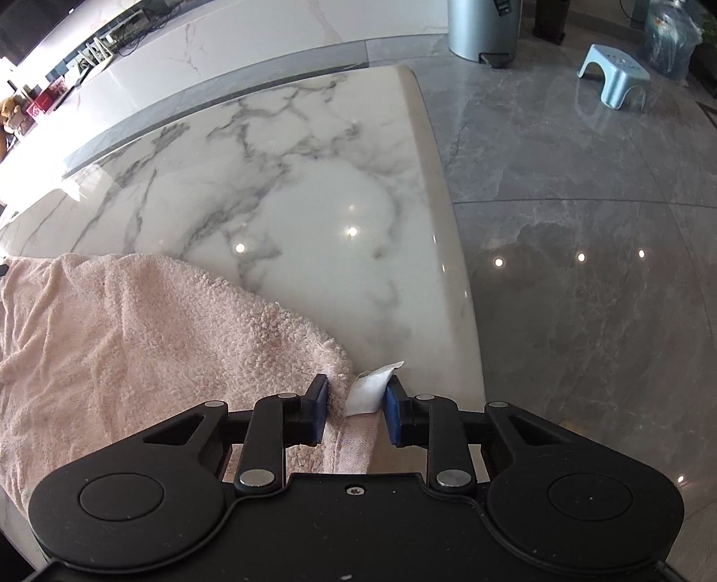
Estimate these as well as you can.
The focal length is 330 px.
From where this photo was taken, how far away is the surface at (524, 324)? The surface at (524, 324) sits 556 mm from the camera.
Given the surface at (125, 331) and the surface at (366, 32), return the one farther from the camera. Measured from the camera, the farther of the surface at (125, 331) and the surface at (366, 32) is the surface at (366, 32).
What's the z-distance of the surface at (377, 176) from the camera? As far as I can tell, the surface at (377, 176) is 229 mm from the camera.
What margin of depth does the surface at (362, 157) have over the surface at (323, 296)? The camera's distance to the surface at (362, 157) is greater than its distance to the surface at (323, 296) by 35 mm.
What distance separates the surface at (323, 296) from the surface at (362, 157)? Straight-line distance, the surface at (323, 296) to the surface at (362, 157): 115 mm.
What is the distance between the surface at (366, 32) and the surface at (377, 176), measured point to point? The Euclidean distance from the surface at (366, 32) to the surface at (377, 176) measures 1153 mm.
